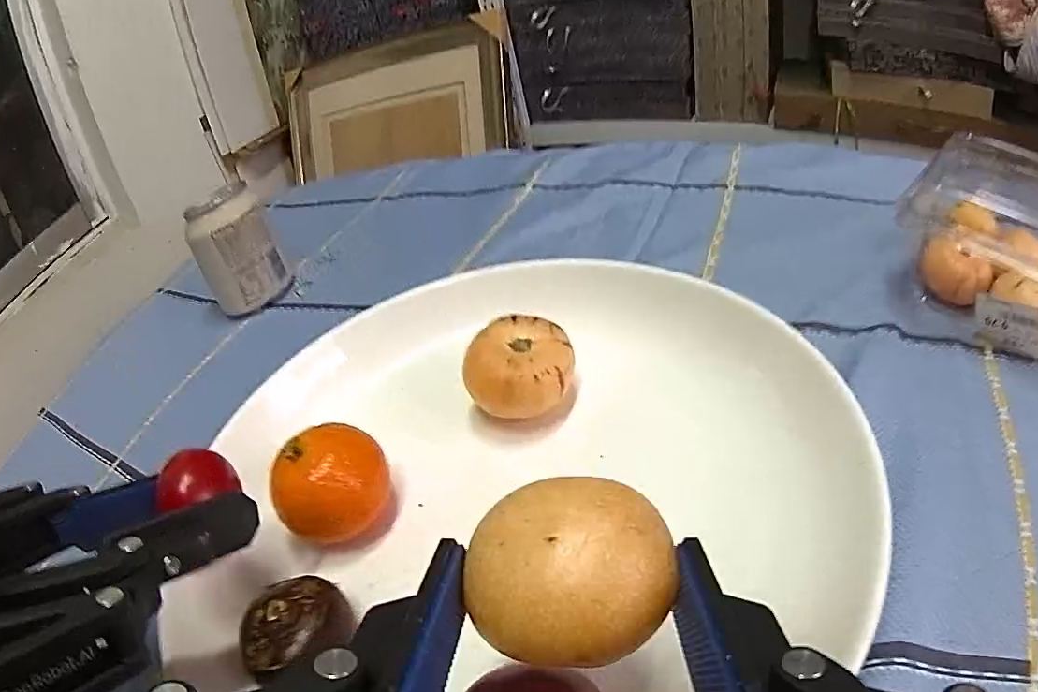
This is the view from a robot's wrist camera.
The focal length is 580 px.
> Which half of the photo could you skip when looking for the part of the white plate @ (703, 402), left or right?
left
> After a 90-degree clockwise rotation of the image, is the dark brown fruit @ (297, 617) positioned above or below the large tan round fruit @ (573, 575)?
above
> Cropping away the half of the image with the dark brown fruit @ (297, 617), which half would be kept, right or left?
right
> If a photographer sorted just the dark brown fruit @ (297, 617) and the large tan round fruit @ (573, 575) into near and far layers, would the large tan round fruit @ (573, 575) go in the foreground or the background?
the foreground
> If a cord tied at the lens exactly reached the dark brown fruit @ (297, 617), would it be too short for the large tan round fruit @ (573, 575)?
no
